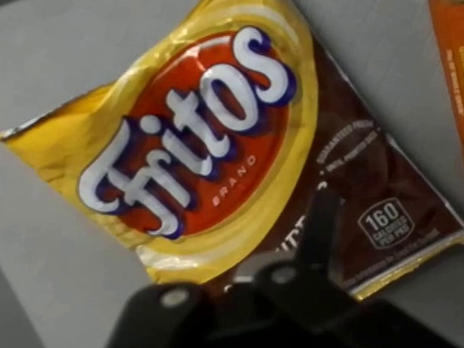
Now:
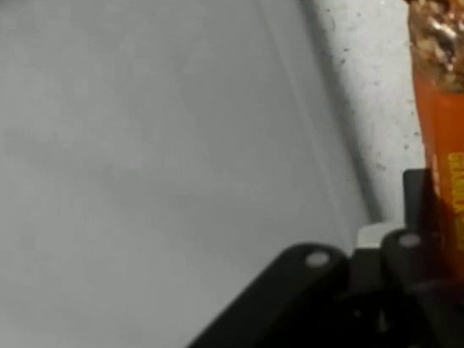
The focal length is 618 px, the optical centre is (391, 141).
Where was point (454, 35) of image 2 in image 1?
moved
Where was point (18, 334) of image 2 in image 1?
out of view
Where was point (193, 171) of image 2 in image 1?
out of view
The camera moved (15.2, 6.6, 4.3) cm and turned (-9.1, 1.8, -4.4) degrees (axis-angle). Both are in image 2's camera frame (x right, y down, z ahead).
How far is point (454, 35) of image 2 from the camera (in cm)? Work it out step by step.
Same point in image 1: it moved, so can't triangulate
Depth by eye ~ 13.1 cm
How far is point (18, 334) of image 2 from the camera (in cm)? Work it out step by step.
Same point in image 1: out of view, so can't triangulate
Depth by eye ~ 28.7 cm
